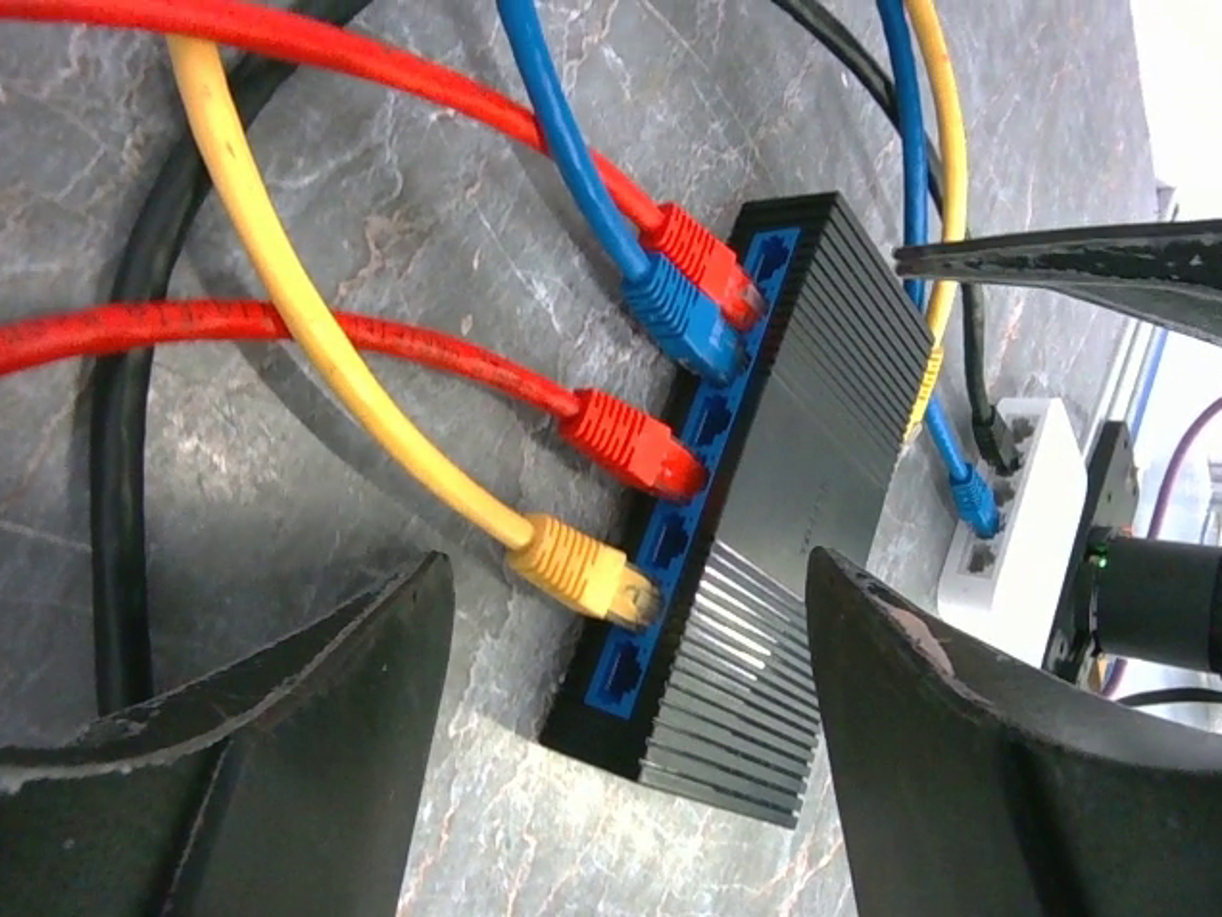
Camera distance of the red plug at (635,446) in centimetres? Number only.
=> 16.6
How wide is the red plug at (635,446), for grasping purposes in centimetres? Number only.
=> 1.4
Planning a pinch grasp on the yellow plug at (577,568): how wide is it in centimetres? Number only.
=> 1.4
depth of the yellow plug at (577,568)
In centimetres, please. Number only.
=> 15.6
